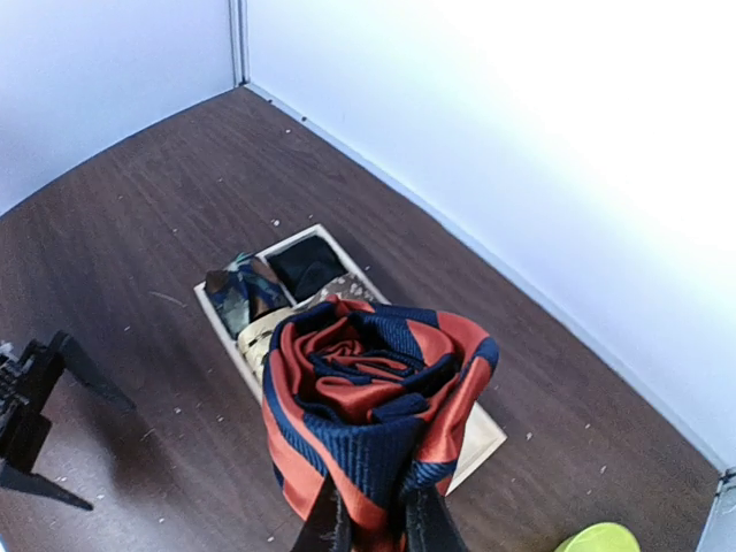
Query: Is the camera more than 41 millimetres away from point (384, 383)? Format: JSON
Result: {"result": true}
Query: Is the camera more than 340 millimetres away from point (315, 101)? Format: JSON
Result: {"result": true}
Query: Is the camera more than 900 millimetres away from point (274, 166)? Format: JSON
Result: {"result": false}
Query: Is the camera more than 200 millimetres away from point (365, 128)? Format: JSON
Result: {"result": true}
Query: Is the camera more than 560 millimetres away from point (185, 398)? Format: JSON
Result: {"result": false}
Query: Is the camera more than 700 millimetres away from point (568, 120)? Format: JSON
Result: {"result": false}
